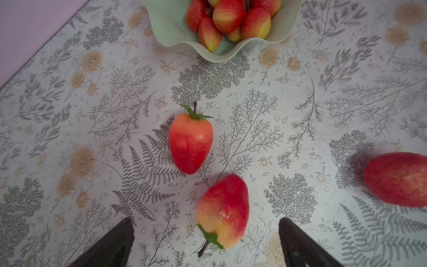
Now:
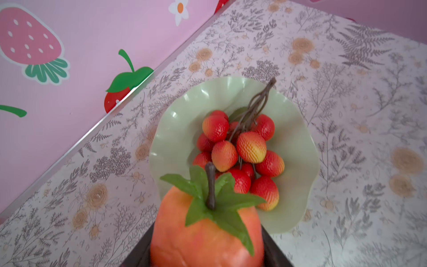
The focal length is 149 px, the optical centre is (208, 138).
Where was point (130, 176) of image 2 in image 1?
[124, 42]
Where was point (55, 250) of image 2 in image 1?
[57, 105]
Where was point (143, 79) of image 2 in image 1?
out of view
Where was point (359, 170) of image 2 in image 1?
[358, 25]
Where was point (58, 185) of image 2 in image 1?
[52, 54]
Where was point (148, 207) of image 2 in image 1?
[143, 67]
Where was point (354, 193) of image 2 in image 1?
[348, 45]
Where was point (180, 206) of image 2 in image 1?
moved
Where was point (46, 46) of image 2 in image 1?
out of view
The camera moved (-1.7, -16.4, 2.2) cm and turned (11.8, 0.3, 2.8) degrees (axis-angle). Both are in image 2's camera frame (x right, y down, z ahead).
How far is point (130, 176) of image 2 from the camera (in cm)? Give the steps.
Match in image 1: (124, 42)
Lens distortion: small, but non-square pixels can throw off triangulation
Depth ≈ 27.8 cm
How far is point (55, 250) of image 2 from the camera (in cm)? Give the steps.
Match in image 1: (57, 105)
Lens distortion: small, but non-square pixels can throw off triangulation
Depth ≈ 25.1 cm
